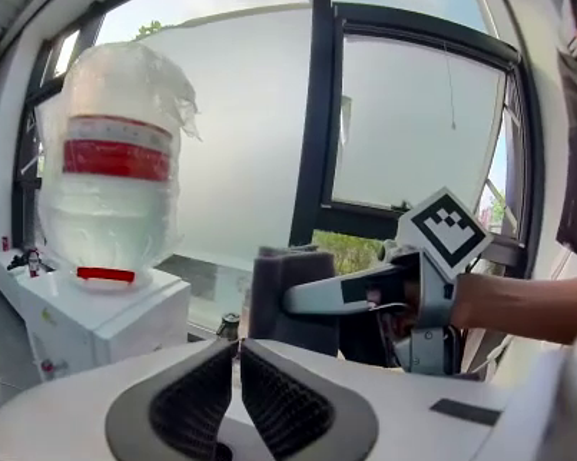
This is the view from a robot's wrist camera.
Operator: What's the camera's distance to point x=344, y=171?
Robot: about 87.1 cm
Operator: Could you estimate how far point x=425, y=331 is from the camera?
Robot: about 15.9 cm
Operator: depth of point x=131, y=205
Robot: about 29.6 cm
